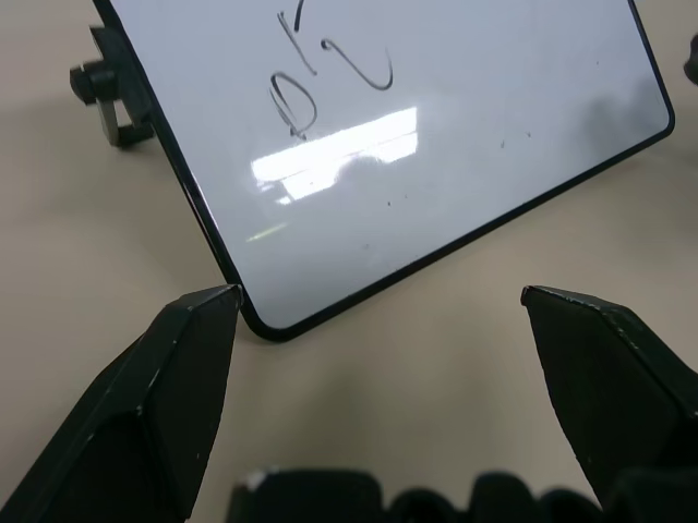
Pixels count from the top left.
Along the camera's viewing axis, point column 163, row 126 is 15.0 cm out.
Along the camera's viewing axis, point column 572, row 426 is 8.2 cm out.
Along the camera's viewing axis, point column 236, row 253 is 15.5 cm out.
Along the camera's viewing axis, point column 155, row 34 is 15.1 cm out.
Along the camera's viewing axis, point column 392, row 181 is 18.1 cm out.
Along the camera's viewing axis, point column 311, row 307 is 16.2 cm out.
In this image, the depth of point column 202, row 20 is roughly 15.7 cm.
